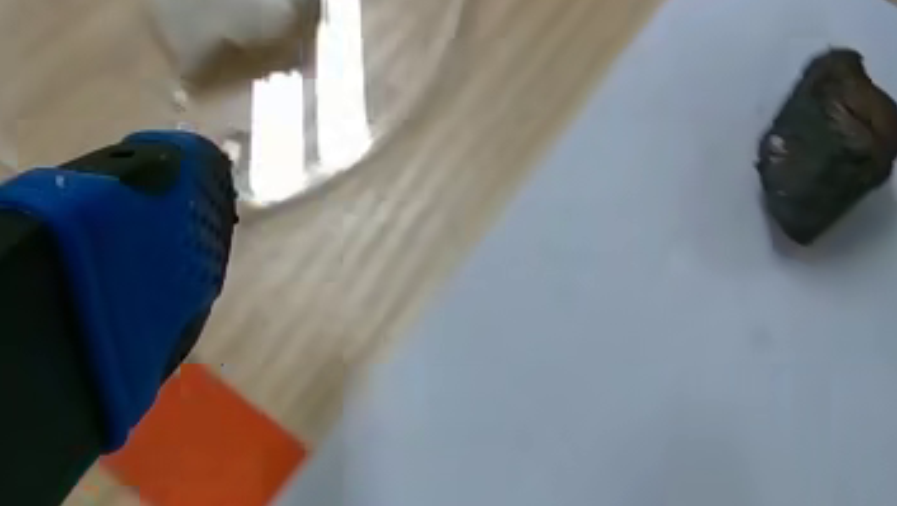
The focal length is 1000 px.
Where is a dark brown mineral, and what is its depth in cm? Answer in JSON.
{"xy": [829, 148], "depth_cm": 14.1}
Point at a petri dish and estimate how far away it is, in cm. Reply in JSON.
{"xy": [62, 69], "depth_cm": 16.8}
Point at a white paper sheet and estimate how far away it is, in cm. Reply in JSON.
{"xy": [684, 497], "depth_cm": 14.1}
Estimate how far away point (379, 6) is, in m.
0.173
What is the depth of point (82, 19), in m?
0.172
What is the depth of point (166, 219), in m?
0.098
